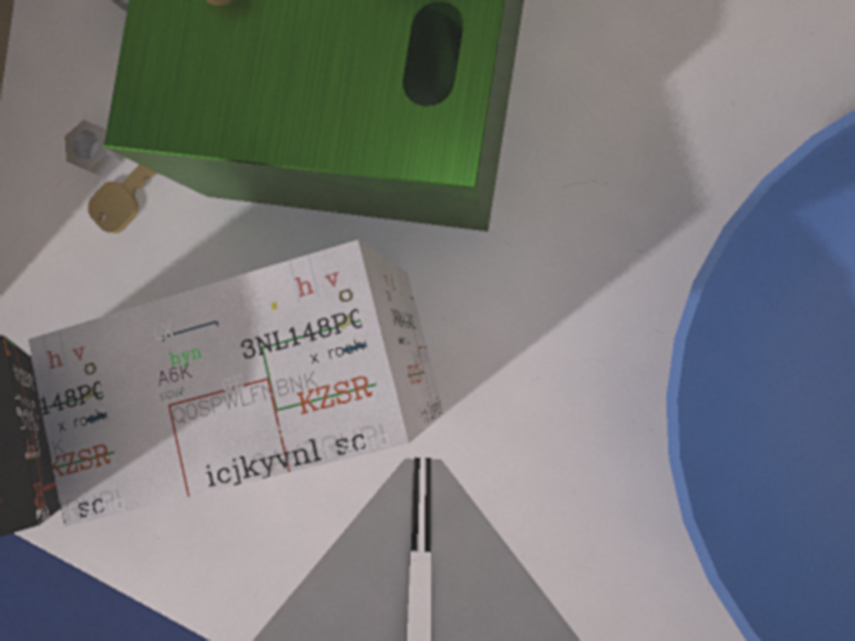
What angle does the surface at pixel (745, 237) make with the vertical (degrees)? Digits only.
28
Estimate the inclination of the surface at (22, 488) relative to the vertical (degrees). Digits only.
53
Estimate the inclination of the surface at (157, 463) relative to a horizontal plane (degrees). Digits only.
0
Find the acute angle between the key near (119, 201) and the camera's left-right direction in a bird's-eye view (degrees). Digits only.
44
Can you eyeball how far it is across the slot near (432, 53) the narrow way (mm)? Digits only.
15
